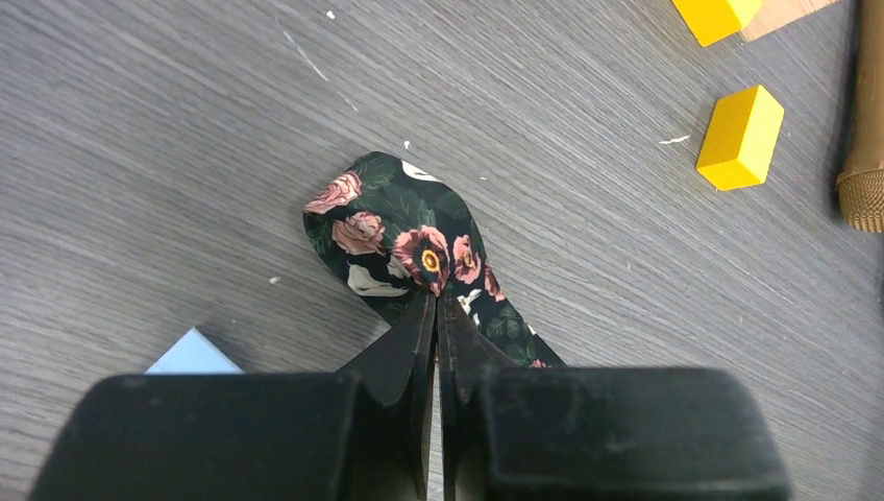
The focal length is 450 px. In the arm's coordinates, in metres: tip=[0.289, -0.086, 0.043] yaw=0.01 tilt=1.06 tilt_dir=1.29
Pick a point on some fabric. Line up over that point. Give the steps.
Fabric: at (394, 237)
Spot straight below the gripper: (400, 306)
Offset right in the picture ≈ -0.017 m
Offset up in the picture ≈ 0.020 m
Picture right, in the arm's axes = (cos(yaw), sin(yaw)) = (cos(0.01), sin(0.01)) = (1.000, 0.010)
Picture up, in the arm's axes = (-sin(yaw), cos(yaw)) = (-0.010, 1.000)
Move = offset right × picture right + offset up × picture up = -0.017 × (1.000, 0.010) + 0.020 × (-0.010, 1.000) = (-0.017, 0.020) m
Target = tip + move = (0.289, -0.086) + (-0.017, 0.020) = (0.272, -0.066) m
Distance to move = √((-0.017)² + 0.020²) = 0.026 m
Lined up to begin with (within 0.02 m)? 0.026 ≥ 0.02, so no
